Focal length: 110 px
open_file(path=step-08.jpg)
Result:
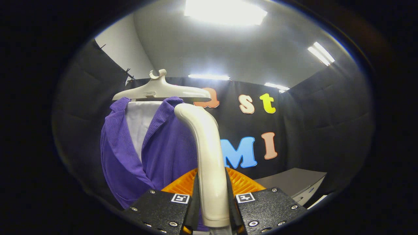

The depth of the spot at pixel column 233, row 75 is 249.0 centimetres.
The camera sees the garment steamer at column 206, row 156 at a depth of 11.2 centimetres.
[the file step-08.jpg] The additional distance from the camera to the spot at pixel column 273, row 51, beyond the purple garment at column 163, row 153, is 123.0 centimetres.
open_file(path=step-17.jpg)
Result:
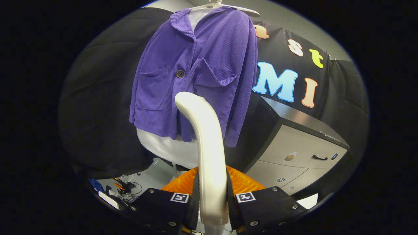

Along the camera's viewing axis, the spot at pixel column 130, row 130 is 60.7 centimetres out.
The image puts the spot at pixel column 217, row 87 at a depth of 23.7 centimetres.
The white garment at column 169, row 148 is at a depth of 32.5 centimetres.
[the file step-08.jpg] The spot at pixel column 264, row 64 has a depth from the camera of 194.9 centimetres.
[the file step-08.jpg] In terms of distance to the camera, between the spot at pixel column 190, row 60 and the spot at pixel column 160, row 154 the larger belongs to the spot at pixel column 190, row 60.
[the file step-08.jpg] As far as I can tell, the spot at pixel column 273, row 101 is 106.8 centimetres from the camera.
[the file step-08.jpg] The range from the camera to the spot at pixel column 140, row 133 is 24.3 centimetres.
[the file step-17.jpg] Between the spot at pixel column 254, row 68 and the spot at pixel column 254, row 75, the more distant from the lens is the spot at pixel column 254, row 75.
